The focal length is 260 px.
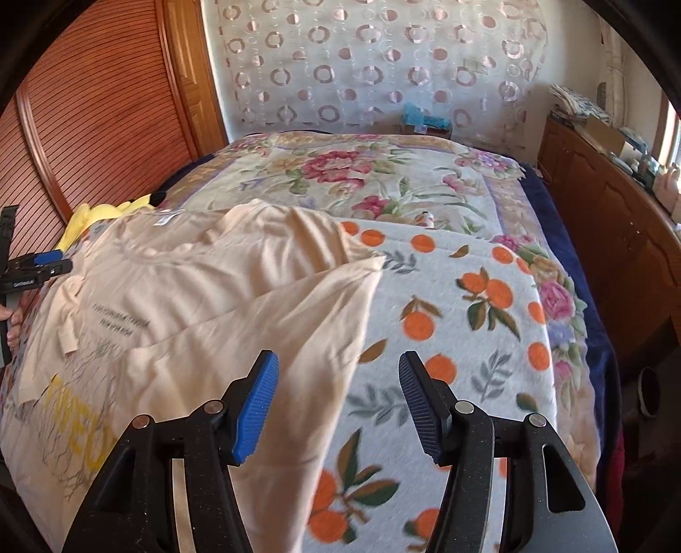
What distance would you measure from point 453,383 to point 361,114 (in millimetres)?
1853

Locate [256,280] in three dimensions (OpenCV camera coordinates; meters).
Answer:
(-0.060, -0.007, 0.187)

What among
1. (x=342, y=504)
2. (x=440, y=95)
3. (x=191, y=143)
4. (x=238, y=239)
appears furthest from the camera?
(x=440, y=95)

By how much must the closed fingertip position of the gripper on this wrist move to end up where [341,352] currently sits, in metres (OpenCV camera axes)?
(0.001, -0.001, 0.020)

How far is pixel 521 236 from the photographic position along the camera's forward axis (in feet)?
1.96

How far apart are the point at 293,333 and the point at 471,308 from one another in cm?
11.8

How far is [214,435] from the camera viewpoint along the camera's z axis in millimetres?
63

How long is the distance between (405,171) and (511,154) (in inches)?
48.42

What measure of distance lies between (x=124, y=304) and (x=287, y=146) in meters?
1.06

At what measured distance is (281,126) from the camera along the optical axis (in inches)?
65.78

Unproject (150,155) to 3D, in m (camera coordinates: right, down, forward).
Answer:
(-0.758, -0.548, 0.753)

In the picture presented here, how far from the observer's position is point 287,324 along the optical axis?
0.16 m

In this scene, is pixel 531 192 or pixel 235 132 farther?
pixel 235 132

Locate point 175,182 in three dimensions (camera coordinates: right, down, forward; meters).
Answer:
(-0.606, -0.405, 0.788)

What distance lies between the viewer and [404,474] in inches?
4.10

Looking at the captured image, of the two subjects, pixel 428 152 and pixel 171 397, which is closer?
pixel 171 397

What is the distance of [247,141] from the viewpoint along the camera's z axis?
1.07 meters

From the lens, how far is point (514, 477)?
5.2cm

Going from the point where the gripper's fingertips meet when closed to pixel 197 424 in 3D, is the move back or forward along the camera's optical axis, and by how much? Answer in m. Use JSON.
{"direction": "back", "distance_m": 0.064}

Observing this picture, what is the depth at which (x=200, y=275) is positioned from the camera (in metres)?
0.20

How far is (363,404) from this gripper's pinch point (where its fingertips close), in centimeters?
2.6

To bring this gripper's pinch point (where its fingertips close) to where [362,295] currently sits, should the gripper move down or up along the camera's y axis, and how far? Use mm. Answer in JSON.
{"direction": "up", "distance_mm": 34}

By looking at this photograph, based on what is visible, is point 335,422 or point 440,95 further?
point 440,95

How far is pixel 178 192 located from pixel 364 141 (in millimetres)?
776

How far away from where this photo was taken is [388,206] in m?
0.68

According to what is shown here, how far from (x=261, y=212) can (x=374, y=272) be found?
122 millimetres

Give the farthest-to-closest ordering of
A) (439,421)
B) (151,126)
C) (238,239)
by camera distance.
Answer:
(151,126) > (238,239) > (439,421)
